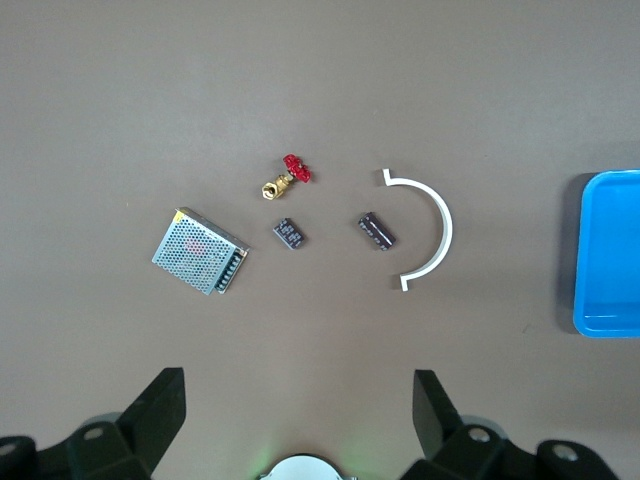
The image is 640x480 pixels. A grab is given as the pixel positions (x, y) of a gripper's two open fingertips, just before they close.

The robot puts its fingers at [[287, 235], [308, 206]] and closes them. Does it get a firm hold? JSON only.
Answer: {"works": false, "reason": "finger_hits_object"}

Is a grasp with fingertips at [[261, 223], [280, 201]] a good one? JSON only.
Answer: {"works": false, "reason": "misses"}

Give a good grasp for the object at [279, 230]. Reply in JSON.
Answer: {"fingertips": [[279, 242], [300, 223]]}

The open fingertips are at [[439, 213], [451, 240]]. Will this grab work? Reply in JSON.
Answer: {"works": false, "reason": "finger_hits_object"}

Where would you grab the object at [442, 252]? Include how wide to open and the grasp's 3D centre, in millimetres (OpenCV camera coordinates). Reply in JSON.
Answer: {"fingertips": [[435, 223], [455, 219]], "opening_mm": 31, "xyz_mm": [196, -36, 621]}

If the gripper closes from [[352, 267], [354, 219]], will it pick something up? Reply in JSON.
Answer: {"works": false, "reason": "slips"}

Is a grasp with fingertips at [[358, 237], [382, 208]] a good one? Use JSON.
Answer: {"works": true}

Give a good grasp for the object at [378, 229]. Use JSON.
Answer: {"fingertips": [[365, 239], [387, 221]]}

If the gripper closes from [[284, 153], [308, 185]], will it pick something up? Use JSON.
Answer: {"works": true}

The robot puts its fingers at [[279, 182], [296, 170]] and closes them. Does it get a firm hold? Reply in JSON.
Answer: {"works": false, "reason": "finger_hits_object"}

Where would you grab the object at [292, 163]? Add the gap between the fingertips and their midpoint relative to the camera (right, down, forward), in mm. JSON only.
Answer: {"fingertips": [[289, 177], [307, 159]], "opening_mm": 40, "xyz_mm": [-39, -119, 612]}

